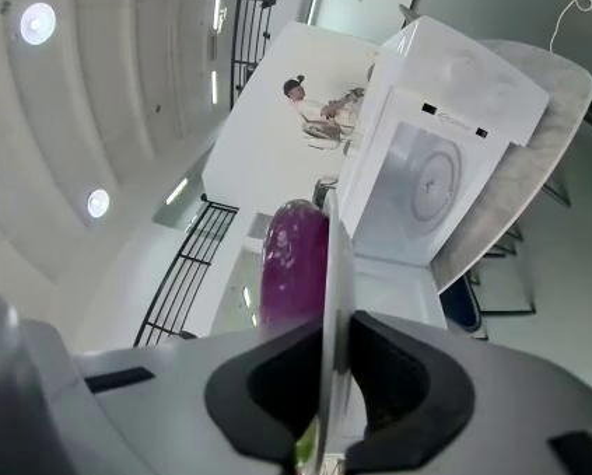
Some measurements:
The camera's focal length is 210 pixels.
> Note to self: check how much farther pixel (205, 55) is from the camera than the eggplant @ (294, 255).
Approximately 3.958m.
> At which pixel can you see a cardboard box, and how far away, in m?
This photo doesn't show any cardboard box.
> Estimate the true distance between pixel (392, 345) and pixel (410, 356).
Approximately 0.009m.
